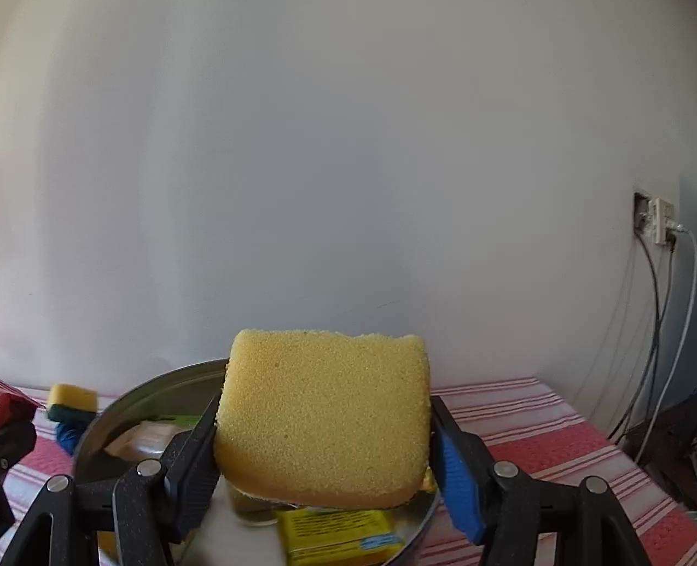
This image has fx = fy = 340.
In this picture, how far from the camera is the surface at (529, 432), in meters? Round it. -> 0.30 meters
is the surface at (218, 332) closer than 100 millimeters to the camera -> No
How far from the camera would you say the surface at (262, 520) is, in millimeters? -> 187 millimeters
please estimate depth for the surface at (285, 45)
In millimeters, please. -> 301 millimeters
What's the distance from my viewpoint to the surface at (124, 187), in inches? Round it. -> 12 inches
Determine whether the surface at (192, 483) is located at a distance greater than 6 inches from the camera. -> No
